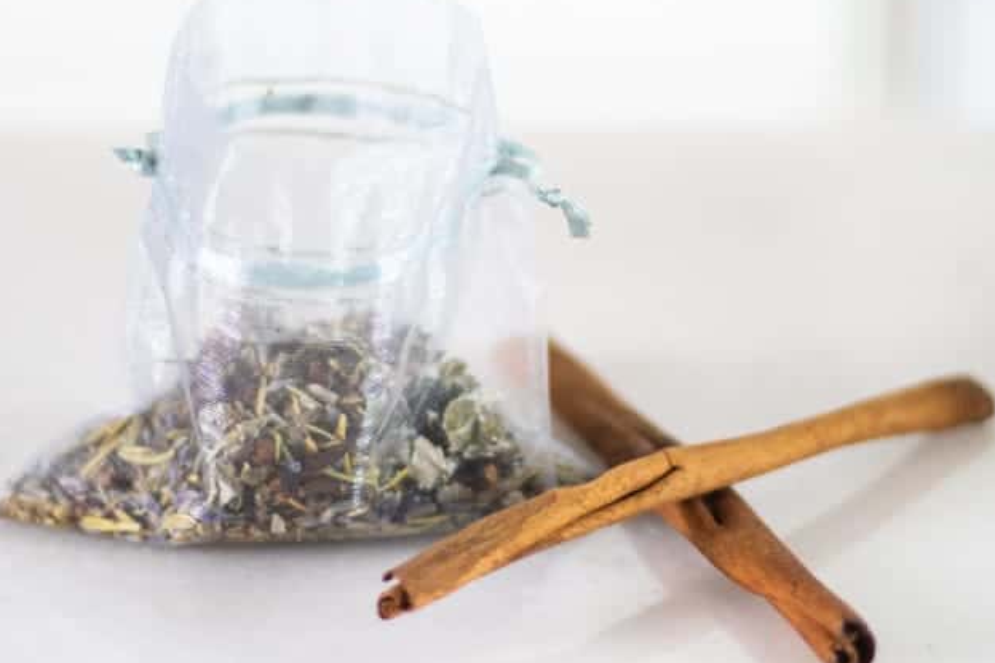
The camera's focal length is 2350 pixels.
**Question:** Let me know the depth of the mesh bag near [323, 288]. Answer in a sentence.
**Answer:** The camera sees the mesh bag near [323, 288] at a depth of 315 mm.

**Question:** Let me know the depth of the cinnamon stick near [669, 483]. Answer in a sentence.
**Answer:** The camera sees the cinnamon stick near [669, 483] at a depth of 314 mm.

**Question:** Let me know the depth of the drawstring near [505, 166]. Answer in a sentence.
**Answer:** The camera sees the drawstring near [505, 166] at a depth of 322 mm.

